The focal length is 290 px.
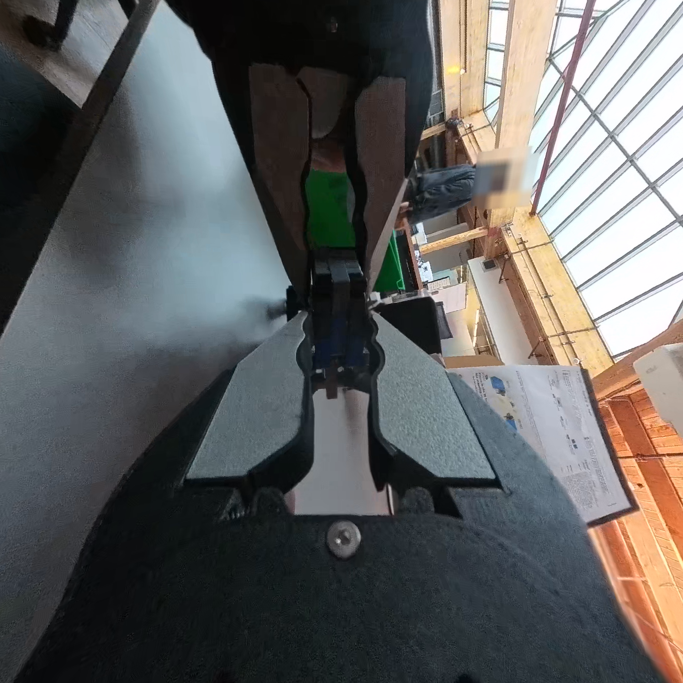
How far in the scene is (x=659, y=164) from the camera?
3976 millimetres

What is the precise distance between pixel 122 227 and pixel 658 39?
21.930 ft

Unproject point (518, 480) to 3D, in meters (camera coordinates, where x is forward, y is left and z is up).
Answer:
(0.063, -0.039, -0.031)

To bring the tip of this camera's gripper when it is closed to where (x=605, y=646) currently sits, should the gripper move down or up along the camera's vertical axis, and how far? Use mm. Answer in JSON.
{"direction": "down", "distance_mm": 57}

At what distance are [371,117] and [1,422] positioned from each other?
0.592 ft

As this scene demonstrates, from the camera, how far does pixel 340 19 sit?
11.8 cm

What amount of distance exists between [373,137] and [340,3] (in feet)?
0.16

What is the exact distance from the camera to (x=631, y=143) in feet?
14.01

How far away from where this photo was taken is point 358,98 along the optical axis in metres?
0.13

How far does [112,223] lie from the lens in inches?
5.40

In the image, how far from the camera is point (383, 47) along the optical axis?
123mm

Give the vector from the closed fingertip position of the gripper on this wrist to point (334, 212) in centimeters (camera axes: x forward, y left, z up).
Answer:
(22.8, 0.9, 15.8)

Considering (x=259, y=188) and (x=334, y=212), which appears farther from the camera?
(x=334, y=212)

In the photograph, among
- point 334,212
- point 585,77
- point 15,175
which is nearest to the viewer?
point 15,175

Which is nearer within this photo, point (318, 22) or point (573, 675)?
point (573, 675)

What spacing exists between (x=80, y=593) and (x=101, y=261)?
0.13 m

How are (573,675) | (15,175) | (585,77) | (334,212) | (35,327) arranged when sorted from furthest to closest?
(585,77)
(334,212)
(15,175)
(35,327)
(573,675)

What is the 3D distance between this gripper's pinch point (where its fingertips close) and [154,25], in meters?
0.24

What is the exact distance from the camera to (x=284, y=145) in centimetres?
12.8

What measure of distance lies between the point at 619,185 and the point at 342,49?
6816mm

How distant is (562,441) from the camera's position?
55.0 centimetres

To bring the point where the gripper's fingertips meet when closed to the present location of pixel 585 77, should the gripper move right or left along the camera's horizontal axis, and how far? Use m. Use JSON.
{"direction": "right", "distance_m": 4.020}

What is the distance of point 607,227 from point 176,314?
7.02 meters

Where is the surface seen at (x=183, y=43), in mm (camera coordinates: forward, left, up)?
(220, 121, 228)

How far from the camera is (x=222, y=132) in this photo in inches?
9.65

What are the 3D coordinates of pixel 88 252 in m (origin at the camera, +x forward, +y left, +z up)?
(0.124, 0.110, 0.039)
